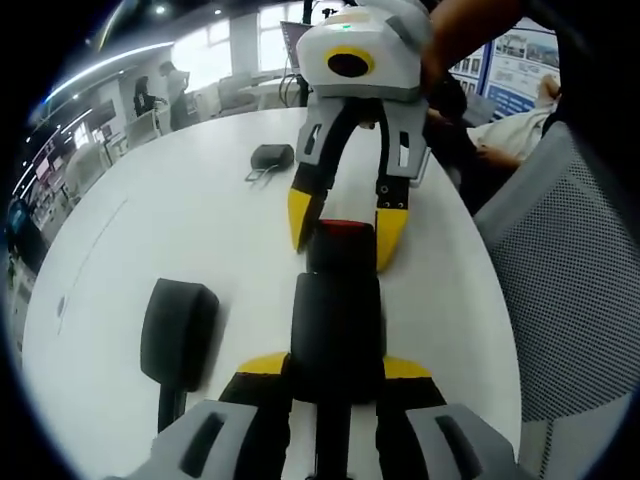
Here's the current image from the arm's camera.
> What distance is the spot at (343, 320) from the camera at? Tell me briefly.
Roughly 10.3 cm from the viewpoint.
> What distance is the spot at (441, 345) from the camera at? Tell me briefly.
Roughly 12.5 cm from the viewpoint.
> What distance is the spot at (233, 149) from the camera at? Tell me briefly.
Roughly 32.7 cm from the viewpoint.
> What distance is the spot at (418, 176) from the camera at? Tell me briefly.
Roughly 13.2 cm from the viewpoint.
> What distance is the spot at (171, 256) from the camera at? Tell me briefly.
Roughly 17.1 cm from the viewpoint.
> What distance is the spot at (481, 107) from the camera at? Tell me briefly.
Roughly 96.5 cm from the viewpoint.
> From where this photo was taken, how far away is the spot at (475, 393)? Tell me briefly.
Approximately 9.9 cm.
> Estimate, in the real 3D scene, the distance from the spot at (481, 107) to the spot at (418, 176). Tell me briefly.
They're about 172.8 cm apart.
